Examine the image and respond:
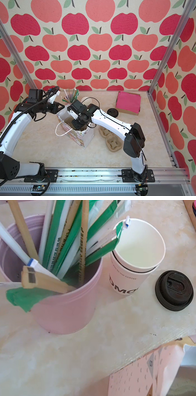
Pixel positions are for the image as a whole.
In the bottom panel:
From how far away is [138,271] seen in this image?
0.943 ft

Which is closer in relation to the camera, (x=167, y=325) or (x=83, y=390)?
(x=83, y=390)

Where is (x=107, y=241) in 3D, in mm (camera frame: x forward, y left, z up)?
(217, -12, 59)

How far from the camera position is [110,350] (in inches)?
13.95

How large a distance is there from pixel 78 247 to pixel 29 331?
0.567ft

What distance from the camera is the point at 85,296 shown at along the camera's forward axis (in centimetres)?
25.1

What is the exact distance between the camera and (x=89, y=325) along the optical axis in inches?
14.58

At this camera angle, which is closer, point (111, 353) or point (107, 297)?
point (111, 353)

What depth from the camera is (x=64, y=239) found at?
0.256 m

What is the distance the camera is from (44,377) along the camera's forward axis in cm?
33.6

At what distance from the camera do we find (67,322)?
0.307 metres

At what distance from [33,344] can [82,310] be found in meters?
0.116

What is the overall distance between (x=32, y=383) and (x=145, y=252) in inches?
10.40

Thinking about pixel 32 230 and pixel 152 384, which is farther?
pixel 32 230

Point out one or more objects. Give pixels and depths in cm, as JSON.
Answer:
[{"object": "matt pink plastic cup", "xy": [64, 310], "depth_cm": 25.9}]

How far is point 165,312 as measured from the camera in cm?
38.8

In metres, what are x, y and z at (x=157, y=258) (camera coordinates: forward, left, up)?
(0.292, -0.095, 0.060)

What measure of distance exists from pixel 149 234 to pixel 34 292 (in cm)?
21.7
